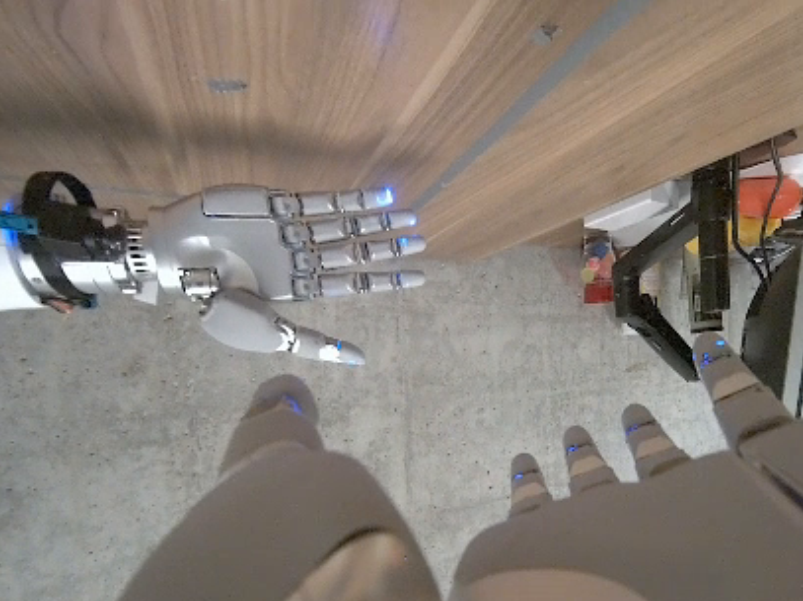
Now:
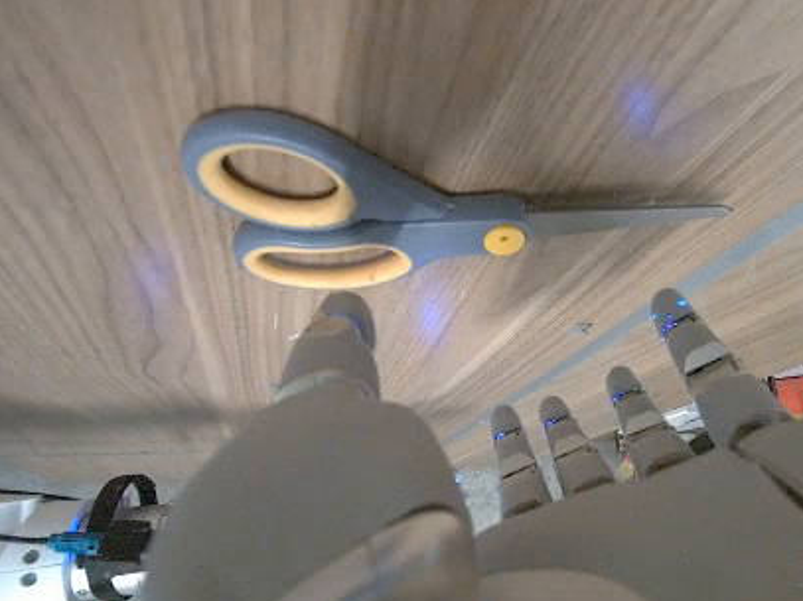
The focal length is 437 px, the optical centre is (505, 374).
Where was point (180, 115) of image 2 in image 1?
out of view
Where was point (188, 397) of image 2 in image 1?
[117, 90]
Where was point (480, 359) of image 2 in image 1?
[438, 72]
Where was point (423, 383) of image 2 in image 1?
[379, 107]
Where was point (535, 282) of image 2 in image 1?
out of view
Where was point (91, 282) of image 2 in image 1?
out of view
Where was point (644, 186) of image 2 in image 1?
out of view
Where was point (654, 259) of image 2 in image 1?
out of view
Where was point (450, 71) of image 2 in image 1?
out of view
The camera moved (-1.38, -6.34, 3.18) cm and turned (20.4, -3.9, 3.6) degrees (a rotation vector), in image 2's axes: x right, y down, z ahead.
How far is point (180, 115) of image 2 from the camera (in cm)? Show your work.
Same point in image 1: out of view, so can't triangulate
Depth by eye ~ 12.6 cm
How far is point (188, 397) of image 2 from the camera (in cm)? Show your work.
Same point in image 1: (117, 90)
Lens distortion: small, but non-square pixels can throw off triangulation
Depth by eye ~ 34.8 cm
